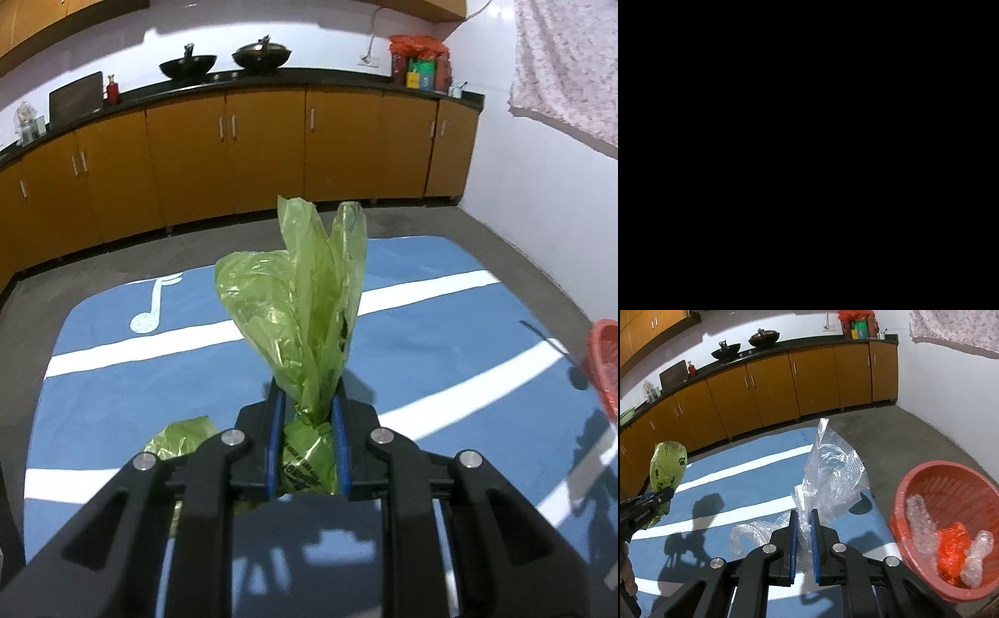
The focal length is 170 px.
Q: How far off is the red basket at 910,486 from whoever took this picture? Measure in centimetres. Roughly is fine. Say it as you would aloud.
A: twenty-six centimetres
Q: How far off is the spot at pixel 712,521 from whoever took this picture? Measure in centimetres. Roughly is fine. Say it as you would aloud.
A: twenty-five centimetres
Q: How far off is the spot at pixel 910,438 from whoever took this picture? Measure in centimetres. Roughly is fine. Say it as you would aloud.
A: one hundred twenty centimetres
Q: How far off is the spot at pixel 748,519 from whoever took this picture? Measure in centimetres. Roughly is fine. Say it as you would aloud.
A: twenty-four centimetres
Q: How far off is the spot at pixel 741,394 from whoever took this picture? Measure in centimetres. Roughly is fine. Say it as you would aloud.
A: one hundred thirty-three centimetres
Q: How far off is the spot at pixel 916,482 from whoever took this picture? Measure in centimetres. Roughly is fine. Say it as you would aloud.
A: twenty-seven centimetres
